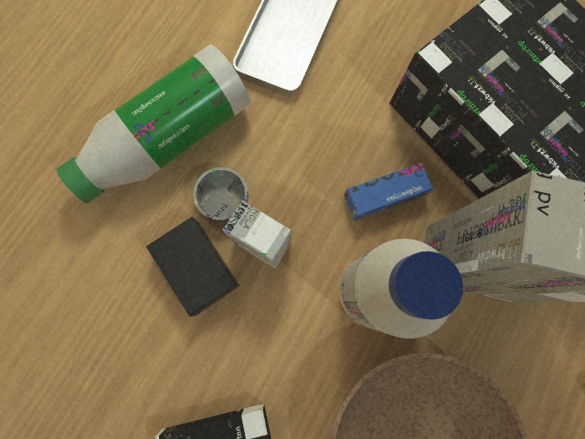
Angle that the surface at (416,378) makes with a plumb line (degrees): 50
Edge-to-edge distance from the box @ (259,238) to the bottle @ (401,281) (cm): 4
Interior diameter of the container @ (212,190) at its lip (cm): 3
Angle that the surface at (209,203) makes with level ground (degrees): 0
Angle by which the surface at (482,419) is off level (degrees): 43
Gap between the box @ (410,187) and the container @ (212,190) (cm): 7
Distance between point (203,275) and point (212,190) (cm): 7
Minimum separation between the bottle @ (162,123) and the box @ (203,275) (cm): 4
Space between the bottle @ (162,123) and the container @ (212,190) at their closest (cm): 2
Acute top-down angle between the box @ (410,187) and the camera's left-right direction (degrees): 20
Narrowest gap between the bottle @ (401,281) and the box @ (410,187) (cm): 3
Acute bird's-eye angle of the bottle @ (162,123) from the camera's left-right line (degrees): 38
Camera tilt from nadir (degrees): 11
